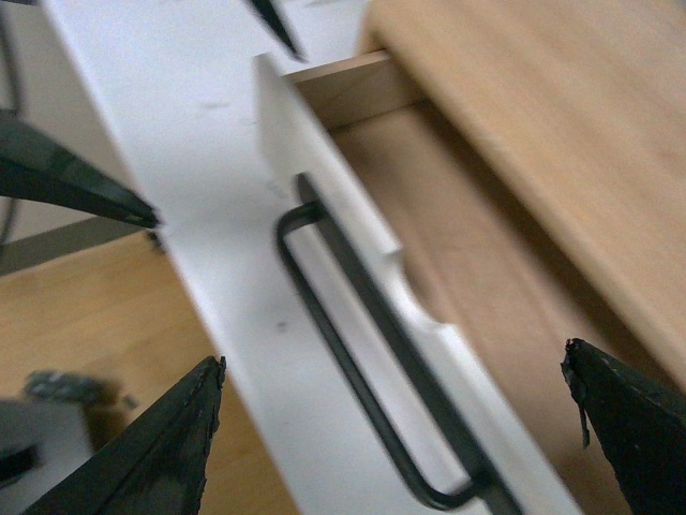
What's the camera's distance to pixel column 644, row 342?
19.7 cm.

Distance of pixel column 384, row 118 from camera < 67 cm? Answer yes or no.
Yes.

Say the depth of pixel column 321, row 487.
32.3 cm.

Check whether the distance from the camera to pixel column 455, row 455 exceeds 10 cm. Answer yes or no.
Yes.

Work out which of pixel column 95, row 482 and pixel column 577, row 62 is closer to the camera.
Pixel column 95, row 482.

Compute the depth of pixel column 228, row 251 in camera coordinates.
39.8 cm.

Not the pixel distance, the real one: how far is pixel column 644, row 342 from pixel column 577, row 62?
18.3 cm.

